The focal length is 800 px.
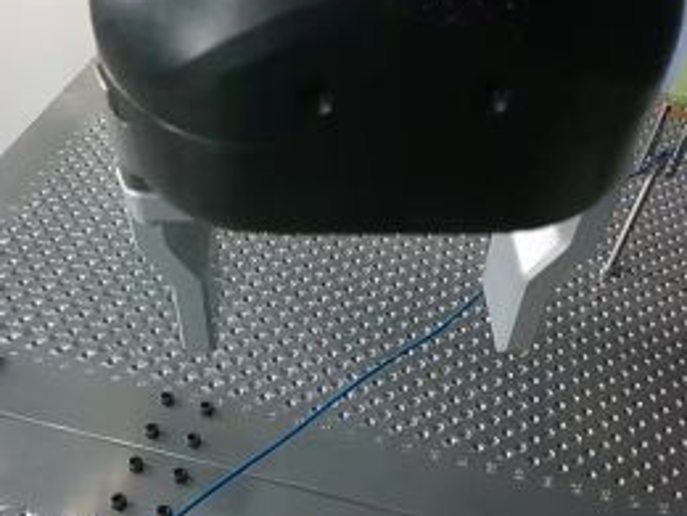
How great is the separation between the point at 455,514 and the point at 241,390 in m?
0.178

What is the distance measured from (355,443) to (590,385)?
0.204m

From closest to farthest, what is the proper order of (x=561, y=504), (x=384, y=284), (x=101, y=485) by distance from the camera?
(x=101, y=485), (x=561, y=504), (x=384, y=284)

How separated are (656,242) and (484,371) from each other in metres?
0.280

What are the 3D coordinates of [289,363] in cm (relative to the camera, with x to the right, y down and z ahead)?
(-4.2, 8.3, 62.2)

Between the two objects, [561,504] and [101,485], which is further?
[561,504]

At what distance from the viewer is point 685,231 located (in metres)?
0.837

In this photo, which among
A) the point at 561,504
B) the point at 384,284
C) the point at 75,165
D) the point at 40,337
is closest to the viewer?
the point at 561,504

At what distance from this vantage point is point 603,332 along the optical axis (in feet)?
2.299

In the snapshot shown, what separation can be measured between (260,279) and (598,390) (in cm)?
29.1

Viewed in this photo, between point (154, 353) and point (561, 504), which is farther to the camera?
point (154, 353)

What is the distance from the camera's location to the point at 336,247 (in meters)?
0.741

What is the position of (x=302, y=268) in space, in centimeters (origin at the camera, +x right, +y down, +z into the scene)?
(-3.6, 0.9, 71.2)

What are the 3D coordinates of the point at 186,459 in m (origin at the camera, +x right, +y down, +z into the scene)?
(-0.108, 0.138, 0.539)

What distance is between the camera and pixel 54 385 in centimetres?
57.2

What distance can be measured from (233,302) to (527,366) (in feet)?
0.805

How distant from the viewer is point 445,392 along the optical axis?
0.620 m

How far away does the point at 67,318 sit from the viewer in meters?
0.627

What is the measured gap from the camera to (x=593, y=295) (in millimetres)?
737

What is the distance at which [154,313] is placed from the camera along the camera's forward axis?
645mm

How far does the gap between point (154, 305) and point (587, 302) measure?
0.379 meters

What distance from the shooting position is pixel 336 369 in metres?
0.624

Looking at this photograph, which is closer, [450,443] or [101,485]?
[101,485]
